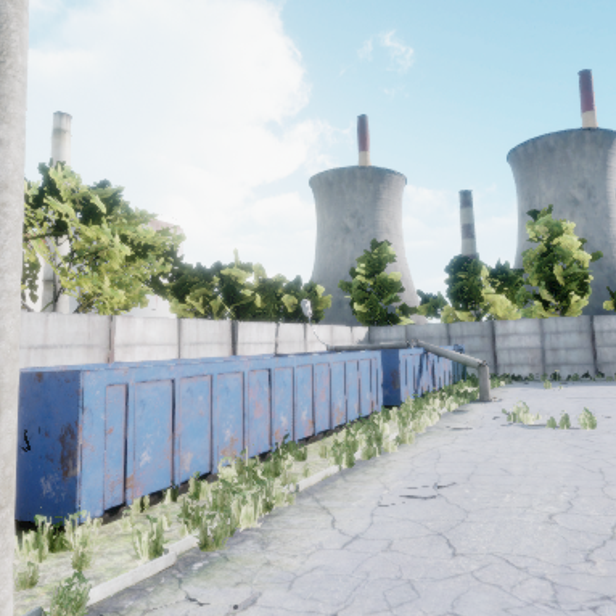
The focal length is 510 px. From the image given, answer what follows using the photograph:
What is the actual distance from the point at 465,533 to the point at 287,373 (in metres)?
6.65

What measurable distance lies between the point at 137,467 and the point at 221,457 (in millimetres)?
2051

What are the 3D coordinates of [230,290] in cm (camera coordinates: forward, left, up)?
(2376, 325, 80)

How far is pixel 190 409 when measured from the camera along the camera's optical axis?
387 inches

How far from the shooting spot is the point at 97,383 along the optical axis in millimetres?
8129

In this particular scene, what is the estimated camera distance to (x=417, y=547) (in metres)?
6.39

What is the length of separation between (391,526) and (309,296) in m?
26.7

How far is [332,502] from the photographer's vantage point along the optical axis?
8.54m

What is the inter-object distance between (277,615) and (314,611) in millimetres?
349

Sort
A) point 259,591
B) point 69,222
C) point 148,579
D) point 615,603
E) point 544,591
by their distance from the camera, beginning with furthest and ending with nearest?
point 69,222, point 148,579, point 259,591, point 544,591, point 615,603

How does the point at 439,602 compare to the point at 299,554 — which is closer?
the point at 439,602

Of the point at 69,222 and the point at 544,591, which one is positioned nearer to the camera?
the point at 544,591

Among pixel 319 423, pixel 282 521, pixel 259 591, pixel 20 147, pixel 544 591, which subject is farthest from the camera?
pixel 319 423

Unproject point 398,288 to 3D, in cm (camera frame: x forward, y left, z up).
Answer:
(3639, -668, 137)

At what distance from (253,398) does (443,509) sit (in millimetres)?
5034

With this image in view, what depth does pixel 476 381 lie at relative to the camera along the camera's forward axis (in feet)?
89.4

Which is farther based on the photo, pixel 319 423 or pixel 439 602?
pixel 319 423

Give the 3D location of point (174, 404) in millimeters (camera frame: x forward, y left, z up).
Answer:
(9430, 2214, -1661)

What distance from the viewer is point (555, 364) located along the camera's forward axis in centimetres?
2933

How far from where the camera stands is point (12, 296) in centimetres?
400

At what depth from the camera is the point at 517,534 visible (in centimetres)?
649

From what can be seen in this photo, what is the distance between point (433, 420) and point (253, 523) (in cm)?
940

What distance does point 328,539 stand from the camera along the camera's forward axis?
6.94 meters
